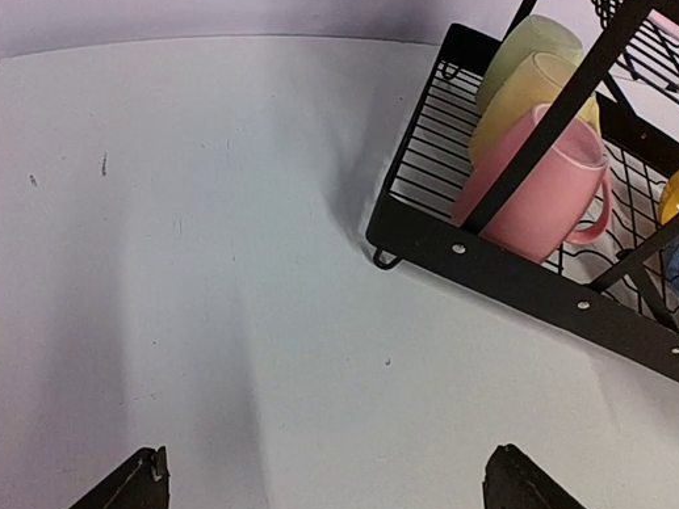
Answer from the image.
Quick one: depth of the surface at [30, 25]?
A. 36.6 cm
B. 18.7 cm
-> A
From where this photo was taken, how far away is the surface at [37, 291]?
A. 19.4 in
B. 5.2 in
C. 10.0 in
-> C
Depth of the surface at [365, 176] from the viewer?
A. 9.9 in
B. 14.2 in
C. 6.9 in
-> B
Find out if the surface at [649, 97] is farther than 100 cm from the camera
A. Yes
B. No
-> B
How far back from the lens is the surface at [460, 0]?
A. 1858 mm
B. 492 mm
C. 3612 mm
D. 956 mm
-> B
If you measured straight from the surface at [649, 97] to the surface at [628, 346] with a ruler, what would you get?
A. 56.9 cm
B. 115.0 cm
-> A
